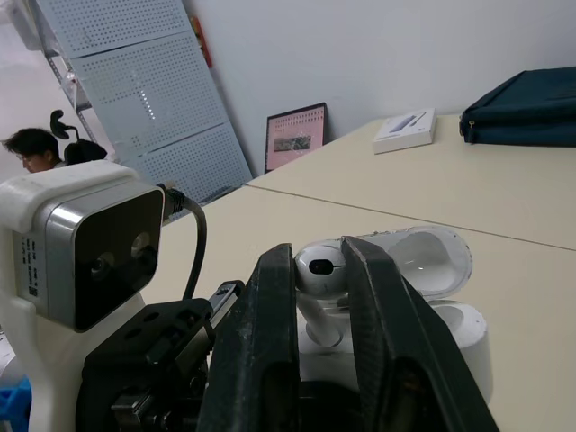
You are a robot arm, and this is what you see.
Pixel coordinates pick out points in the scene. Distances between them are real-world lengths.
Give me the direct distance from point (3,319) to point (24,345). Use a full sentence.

The 3D distance between point (3,319) and point (24,345) comes to 1.0 cm.

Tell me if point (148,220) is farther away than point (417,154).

no

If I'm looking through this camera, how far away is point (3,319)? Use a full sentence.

The z-distance from the camera to point (3,319) is 10.2 cm.

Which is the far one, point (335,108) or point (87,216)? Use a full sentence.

Comparing point (87,216) and point (335,108), the more distant object is point (335,108).

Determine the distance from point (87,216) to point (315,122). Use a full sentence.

The segment joining point (87,216) and point (315,122) has a length of 102.2 cm.

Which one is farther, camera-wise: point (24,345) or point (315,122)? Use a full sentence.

Between point (315,122) and point (24,345), the one that lies farther from the camera is point (315,122).

